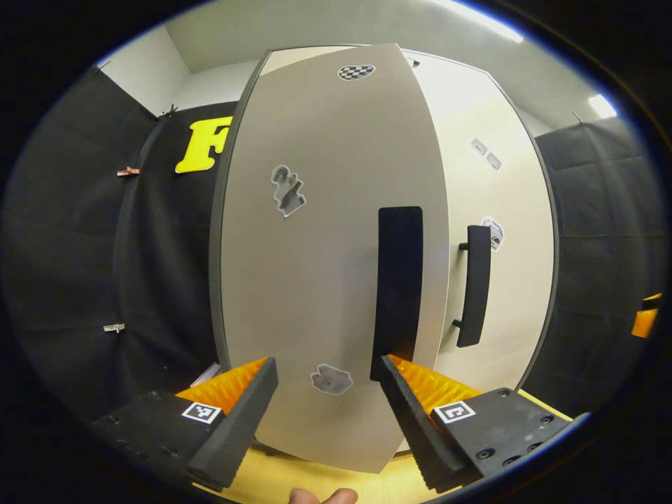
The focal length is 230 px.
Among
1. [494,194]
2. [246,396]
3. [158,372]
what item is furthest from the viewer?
[158,372]

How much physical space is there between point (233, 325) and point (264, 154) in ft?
0.83

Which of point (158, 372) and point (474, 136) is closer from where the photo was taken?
point (474, 136)

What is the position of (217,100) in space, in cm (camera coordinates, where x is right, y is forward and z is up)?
(-61.4, 79.1, 91.7)

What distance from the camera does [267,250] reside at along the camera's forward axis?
244 mm

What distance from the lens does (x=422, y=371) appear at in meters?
0.11

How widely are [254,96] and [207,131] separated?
75.2 cm

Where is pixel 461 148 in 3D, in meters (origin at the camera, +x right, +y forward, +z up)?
(0.168, 0.233, 0.157)

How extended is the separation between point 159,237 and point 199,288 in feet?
0.98

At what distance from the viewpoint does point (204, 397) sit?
0.235 feet

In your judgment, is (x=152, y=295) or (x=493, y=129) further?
(x=152, y=295)

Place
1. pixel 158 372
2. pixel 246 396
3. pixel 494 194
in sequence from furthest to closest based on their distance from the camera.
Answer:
pixel 158 372 > pixel 494 194 > pixel 246 396

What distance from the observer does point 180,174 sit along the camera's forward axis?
2.399 ft

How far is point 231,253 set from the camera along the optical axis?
0.25 meters

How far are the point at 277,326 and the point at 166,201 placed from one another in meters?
0.86

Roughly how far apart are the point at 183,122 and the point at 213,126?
0.22 meters

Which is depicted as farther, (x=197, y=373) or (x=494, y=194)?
(x=197, y=373)

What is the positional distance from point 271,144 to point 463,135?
0.854 ft

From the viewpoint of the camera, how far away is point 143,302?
65.0cm

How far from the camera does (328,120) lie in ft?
0.74

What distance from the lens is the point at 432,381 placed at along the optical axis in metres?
0.10

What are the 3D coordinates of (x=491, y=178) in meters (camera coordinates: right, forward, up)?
(0.207, 0.231, 0.112)

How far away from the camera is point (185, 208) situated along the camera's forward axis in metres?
0.73
